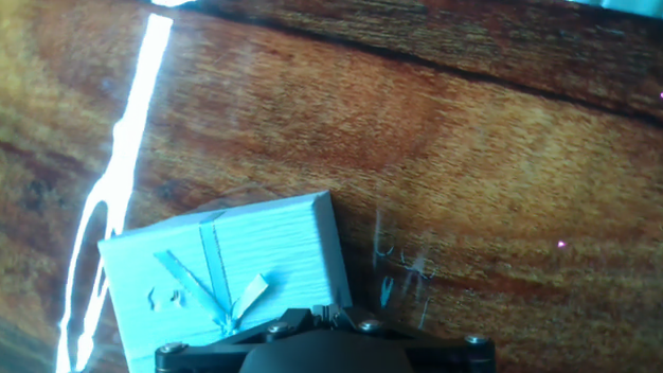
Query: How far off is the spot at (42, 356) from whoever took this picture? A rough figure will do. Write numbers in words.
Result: Four hundred seventy-nine millimetres
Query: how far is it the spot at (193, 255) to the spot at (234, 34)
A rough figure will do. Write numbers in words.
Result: One hundred seventy-nine millimetres
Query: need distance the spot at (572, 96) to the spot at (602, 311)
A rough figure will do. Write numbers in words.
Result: One hundred fifty-four millimetres
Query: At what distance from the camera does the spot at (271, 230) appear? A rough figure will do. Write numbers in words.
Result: Three hundred ten millimetres
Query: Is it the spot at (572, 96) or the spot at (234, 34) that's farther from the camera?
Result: The spot at (234, 34)
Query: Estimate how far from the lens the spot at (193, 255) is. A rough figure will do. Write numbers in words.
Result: Three hundred sixteen millimetres
